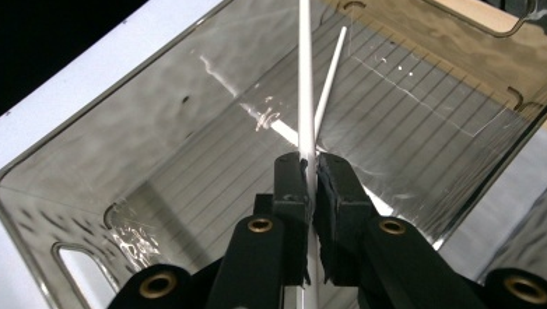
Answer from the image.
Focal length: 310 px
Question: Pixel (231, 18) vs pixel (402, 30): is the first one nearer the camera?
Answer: yes

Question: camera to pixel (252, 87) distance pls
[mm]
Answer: 228 mm

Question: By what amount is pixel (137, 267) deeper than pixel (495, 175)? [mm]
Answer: 83 mm

